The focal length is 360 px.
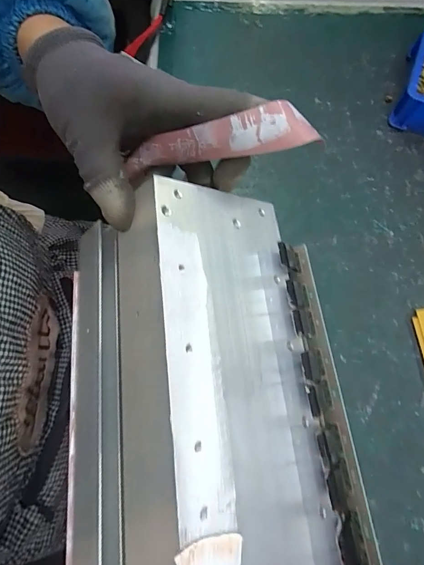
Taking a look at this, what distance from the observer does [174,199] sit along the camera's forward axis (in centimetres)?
19.4

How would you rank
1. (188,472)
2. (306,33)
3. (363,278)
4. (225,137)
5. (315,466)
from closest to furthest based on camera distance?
(188,472) → (225,137) → (315,466) → (363,278) → (306,33)

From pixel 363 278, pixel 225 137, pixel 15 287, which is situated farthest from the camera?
pixel 363 278

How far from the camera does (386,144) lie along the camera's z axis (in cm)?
38.3

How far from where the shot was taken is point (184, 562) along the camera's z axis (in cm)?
15.9

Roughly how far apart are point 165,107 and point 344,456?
0.220 metres

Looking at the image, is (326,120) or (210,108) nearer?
(210,108)

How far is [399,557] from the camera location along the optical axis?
31.3 cm

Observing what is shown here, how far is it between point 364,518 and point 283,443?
5.2 centimetres

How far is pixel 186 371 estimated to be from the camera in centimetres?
17.8

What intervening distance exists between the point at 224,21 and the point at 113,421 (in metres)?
0.479

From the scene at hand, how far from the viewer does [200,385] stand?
182 millimetres

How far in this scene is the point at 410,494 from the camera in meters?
0.323

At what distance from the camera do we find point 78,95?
186 millimetres

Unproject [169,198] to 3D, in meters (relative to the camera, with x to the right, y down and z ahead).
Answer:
(-0.023, -0.049, 0.192)

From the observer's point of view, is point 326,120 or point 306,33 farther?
point 306,33

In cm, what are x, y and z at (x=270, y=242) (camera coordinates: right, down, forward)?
(4.0, -3.1, 24.5)

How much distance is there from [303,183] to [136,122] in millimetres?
228

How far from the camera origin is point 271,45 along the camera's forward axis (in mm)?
435

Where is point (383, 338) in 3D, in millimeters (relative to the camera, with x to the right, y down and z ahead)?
(155, 43, 342)

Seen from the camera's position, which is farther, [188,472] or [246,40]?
[246,40]

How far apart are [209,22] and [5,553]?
622mm

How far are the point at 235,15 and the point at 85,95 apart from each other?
1.184ft
